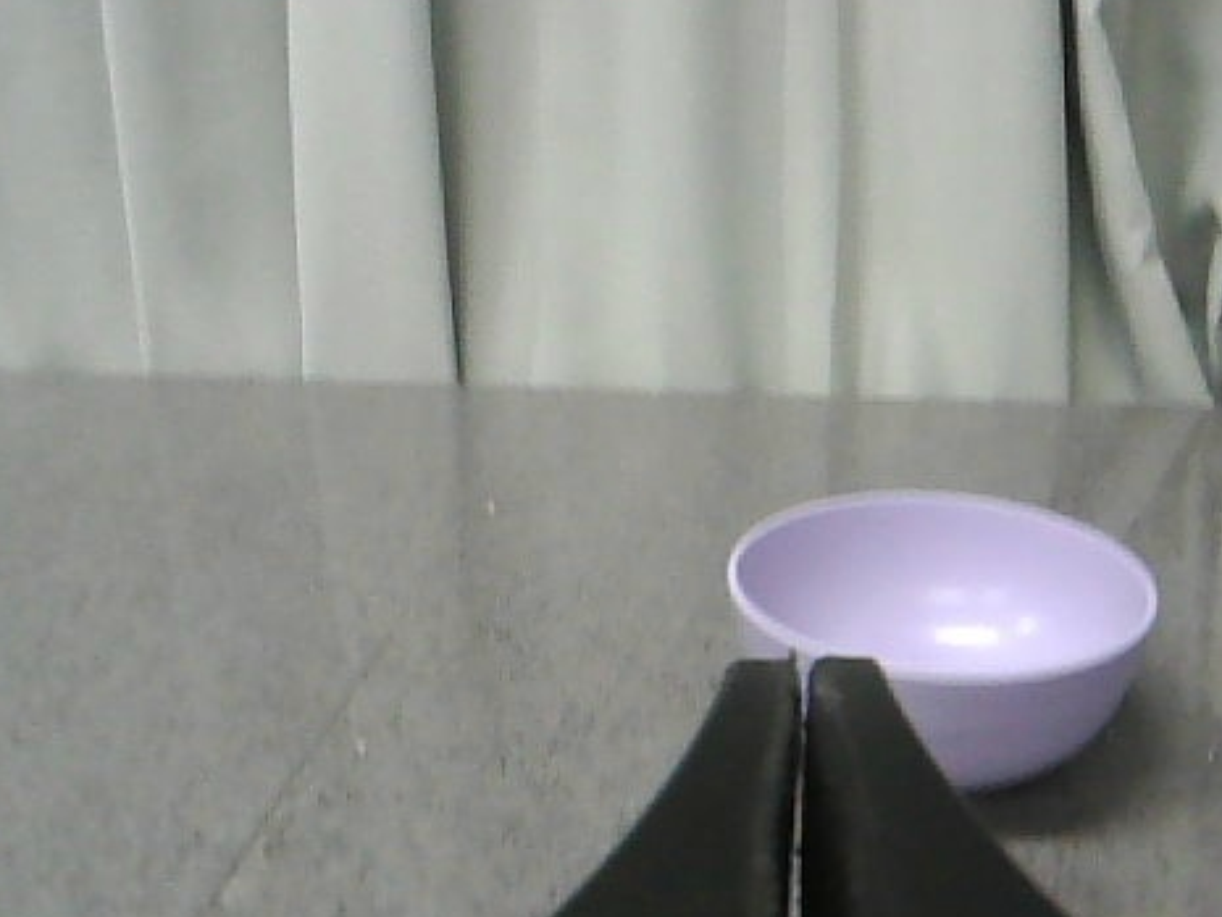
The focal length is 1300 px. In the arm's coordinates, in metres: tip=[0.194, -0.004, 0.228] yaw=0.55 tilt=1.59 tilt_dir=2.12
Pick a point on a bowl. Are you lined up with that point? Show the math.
Bowl: at (947, 618)
Spot straight below the gripper: below the picture
Error right in the picture ≈ 0.057 m
Error up in the picture ≈ 0.310 m
Picture right, in the arm's axes = (cos(yaw), sin(yaw)) = (cos(0.55), sin(0.55)) = (0.853, 0.523)
Picture up, in the arm's axes = (-sin(yaw), cos(yaw)) = (-0.523, 0.853)
Move = error right · picture right + error up · picture up = 0.057 · (0.853, 0.523) + 0.310 · (-0.523, 0.853) = (-0.114, 0.294) m
New position = tip + move = (0.194, -0.004) + (-0.114, 0.294) = (0.080, 0.290) m
Length of the move = √((-0.114)² + 0.294²) = 0.315 m
Lined up (within 0.02 m)? 0.315 ≥ 0.02, so no
